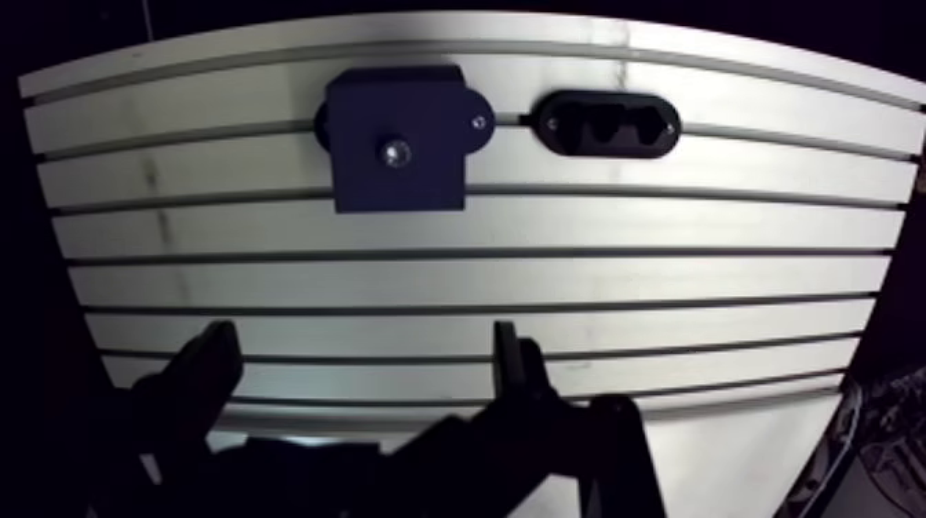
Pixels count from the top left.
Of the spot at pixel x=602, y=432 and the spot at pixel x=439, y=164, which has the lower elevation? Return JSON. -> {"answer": "spot at pixel x=439, y=164"}
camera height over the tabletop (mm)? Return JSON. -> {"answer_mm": 349}
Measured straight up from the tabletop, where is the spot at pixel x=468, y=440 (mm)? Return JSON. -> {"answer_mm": 278}
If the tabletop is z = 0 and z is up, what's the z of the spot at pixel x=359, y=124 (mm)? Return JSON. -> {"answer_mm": 72}
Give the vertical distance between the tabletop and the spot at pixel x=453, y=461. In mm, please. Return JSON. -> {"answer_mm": 284}
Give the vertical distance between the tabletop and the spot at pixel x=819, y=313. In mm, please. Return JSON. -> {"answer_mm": 0}
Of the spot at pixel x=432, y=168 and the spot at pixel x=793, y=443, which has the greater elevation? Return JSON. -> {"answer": "spot at pixel x=432, y=168"}
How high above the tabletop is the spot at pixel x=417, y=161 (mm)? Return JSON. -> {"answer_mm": 71}
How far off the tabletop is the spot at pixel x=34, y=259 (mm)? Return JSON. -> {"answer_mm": 0}
